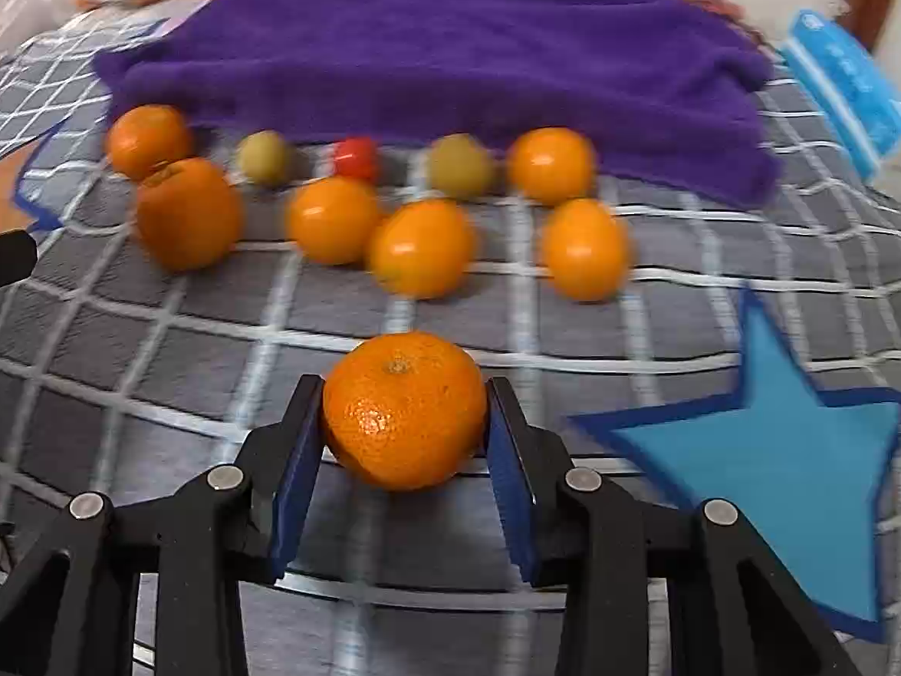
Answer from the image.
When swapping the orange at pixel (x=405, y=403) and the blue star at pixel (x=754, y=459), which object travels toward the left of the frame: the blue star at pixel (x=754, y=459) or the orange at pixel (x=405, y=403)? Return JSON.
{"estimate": "the blue star"}

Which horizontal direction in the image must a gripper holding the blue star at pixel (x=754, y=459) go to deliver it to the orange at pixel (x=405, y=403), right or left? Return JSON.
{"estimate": "left"}

